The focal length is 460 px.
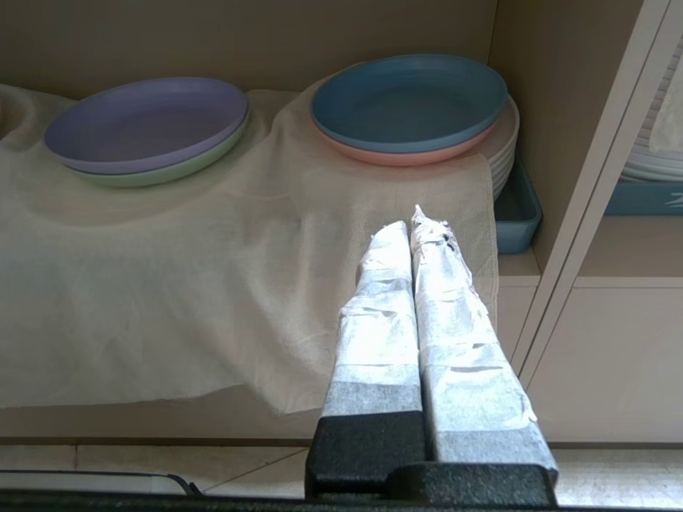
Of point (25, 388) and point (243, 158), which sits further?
point (25, 388)

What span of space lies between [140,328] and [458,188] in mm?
336

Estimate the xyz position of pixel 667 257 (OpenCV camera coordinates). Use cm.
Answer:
(33.0, 0.1, 43.8)

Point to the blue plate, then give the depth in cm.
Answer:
(410,99), 50.3 cm

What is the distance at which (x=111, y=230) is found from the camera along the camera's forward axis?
0.397 meters

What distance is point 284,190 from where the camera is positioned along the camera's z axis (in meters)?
0.430

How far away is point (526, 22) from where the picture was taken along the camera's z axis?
17.80 inches

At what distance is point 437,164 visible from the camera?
1.329 feet

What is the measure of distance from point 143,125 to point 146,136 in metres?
0.030

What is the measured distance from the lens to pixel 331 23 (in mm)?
598

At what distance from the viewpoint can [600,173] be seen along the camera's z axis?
13.18 inches

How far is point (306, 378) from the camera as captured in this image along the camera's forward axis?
1.553ft

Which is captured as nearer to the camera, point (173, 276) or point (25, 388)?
point (173, 276)

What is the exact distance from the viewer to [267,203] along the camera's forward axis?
1.393ft

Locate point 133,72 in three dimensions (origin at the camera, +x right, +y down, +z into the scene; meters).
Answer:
(-0.293, -0.259, 0.667)

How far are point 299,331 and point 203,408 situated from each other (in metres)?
0.279

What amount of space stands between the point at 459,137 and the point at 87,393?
0.524 m

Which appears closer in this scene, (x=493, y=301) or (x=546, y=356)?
(x=493, y=301)
